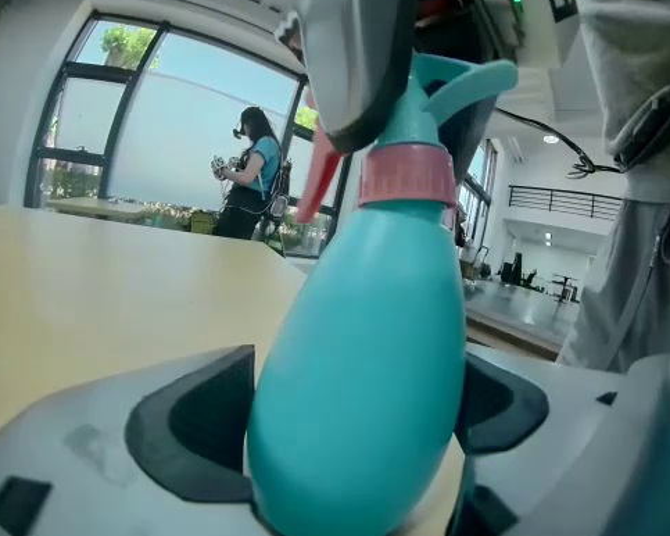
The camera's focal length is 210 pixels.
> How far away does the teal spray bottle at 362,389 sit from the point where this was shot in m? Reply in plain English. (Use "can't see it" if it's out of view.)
Around 0.06 metres.
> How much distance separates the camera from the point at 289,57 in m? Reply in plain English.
Approximately 1.59 metres.
